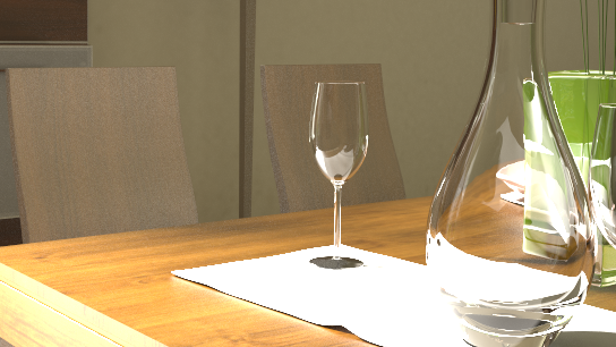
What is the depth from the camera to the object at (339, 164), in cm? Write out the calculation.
Edge pixels: (337, 81), (337, 269)
Real size across the view ≈ 23.8 cm
Size in pixels = 269 − 81 = 188 px
Focal length ≈ 1000 px
Distance from the camera = focal length × real size ÷ size in pixels = 1000 × 23.8 ÷ 188 = 126.6 cm
